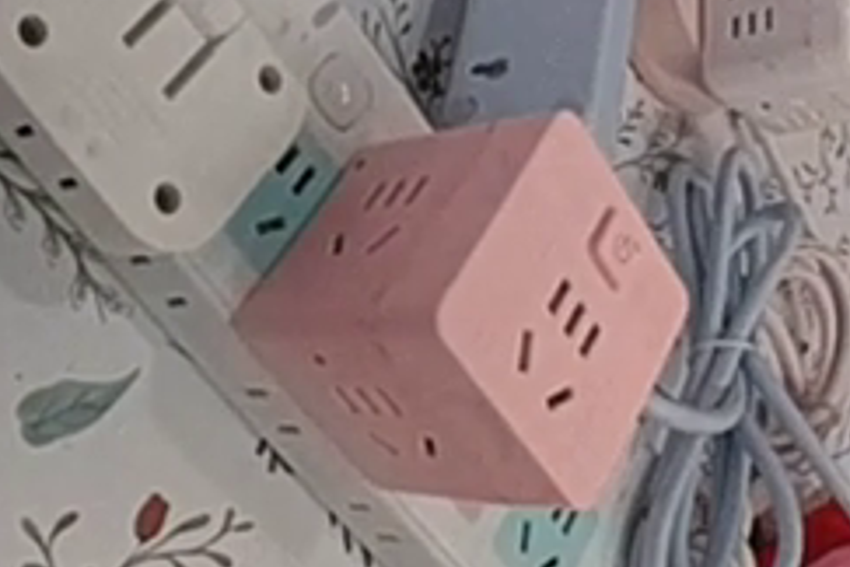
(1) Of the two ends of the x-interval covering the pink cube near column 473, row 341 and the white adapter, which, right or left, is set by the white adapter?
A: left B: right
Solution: A
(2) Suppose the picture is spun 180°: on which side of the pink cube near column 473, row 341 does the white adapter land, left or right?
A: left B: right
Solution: B
